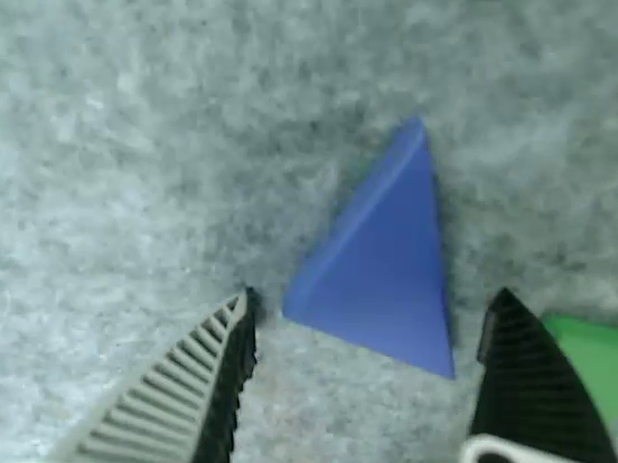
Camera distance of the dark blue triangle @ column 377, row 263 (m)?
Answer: The dark blue triangle @ column 377, row 263 has a depth from the camera of 0.111 m.
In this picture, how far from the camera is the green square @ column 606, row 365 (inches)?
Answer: The range from the camera to the green square @ column 606, row 365 is 5.1 in.
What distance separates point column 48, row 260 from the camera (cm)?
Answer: The range from the camera to point column 48, row 260 is 11.4 cm.
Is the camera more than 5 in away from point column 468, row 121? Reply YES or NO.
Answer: NO.
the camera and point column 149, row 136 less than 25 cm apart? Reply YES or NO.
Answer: YES.
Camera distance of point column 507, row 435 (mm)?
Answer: Point column 507, row 435 appears at a camera distance of 82 mm.
